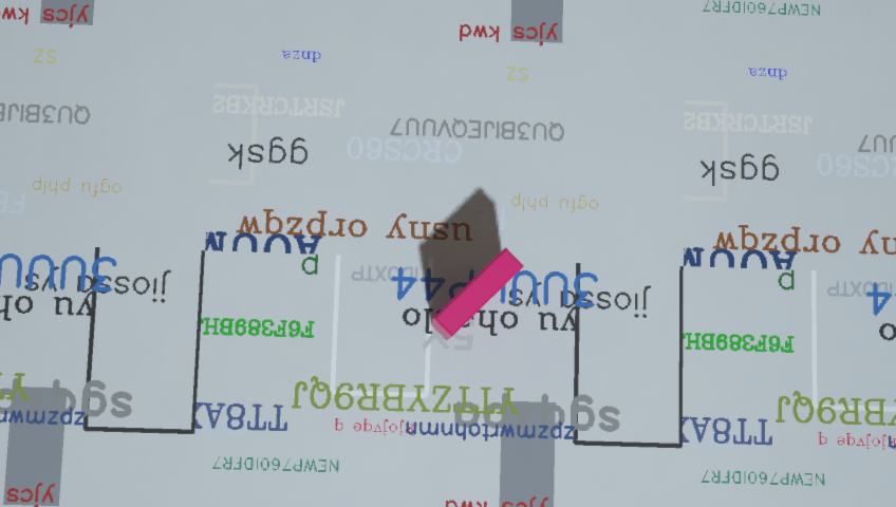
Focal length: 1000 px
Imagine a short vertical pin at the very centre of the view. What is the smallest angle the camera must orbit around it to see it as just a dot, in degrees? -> 6 degrees
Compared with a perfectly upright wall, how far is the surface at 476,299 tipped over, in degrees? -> 89 degrees
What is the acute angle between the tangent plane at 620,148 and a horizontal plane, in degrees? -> 0 degrees
